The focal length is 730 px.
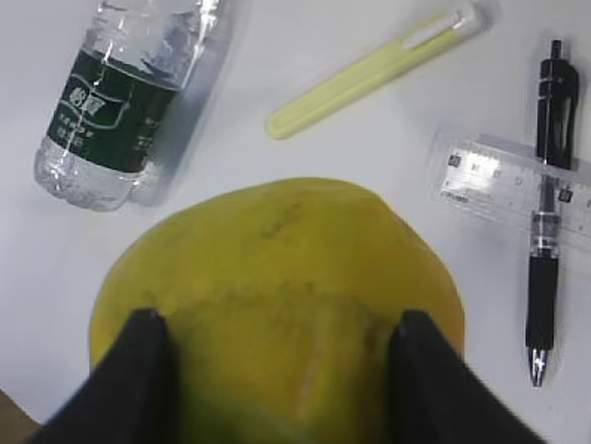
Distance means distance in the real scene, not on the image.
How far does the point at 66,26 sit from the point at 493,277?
0.351 meters

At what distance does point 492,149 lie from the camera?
1.100ft

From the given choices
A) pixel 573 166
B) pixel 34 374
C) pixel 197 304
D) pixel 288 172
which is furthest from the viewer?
pixel 34 374

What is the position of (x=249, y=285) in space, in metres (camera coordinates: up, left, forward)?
(-0.010, 0.007, 0.114)

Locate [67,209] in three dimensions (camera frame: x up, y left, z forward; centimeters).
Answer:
(0.9, 15.8, 50.6)

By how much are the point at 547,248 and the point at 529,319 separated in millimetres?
31

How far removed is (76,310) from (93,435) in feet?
1.425

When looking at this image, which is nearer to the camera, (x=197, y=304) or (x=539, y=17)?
(x=197, y=304)

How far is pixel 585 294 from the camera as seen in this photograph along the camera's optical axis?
31.2cm

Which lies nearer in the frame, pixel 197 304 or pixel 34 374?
pixel 197 304

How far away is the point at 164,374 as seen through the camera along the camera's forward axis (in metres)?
0.103

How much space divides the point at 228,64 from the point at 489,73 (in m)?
0.159

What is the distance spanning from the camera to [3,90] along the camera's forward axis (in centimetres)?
55.2

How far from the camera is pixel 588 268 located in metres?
0.311

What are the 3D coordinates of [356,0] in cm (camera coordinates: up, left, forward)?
(11.7, -3.2, 38.1)

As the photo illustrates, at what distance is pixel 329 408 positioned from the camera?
0.101 m

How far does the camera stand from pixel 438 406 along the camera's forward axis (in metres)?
0.089

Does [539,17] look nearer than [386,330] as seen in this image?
No

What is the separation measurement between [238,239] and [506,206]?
0.232 meters

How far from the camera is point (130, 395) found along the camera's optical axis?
90mm

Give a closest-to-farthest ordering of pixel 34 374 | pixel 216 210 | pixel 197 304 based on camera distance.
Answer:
pixel 197 304, pixel 216 210, pixel 34 374

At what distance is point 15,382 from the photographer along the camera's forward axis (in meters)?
0.530
